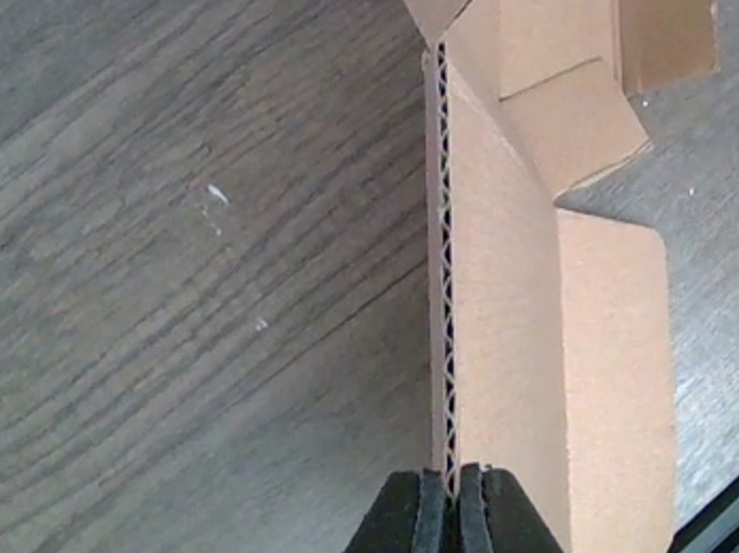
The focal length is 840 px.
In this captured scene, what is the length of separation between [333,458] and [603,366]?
13.2 cm

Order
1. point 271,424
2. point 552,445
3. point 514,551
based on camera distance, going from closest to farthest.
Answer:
1. point 514,551
2. point 552,445
3. point 271,424

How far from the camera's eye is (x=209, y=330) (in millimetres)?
390

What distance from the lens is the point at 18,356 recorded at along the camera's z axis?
1.269ft

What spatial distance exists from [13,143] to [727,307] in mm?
346

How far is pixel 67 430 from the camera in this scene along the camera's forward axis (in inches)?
15.23

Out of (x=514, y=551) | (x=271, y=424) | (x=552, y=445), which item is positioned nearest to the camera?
(x=514, y=551)

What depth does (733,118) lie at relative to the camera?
0.402 m

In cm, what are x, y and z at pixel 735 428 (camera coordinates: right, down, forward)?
(17.9, 7.5, 39.9)

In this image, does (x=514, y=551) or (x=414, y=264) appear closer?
(x=514, y=551)

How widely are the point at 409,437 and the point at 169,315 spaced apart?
0.403 ft

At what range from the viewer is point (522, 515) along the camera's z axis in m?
0.078

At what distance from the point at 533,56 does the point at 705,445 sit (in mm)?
205

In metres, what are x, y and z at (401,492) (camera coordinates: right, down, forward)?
(0.003, 0.021, 0.085)

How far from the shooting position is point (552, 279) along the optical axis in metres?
0.373

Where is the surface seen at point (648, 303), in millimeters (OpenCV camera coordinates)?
(135, 13, 393)

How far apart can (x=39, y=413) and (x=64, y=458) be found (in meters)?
0.023

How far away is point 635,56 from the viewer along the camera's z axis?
0.387 meters

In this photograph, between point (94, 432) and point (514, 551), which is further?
point (94, 432)

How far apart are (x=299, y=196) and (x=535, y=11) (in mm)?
140

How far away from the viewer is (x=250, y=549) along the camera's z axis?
0.389 meters

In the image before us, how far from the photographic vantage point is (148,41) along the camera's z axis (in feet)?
1.286

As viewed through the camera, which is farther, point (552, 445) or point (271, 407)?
point (271, 407)
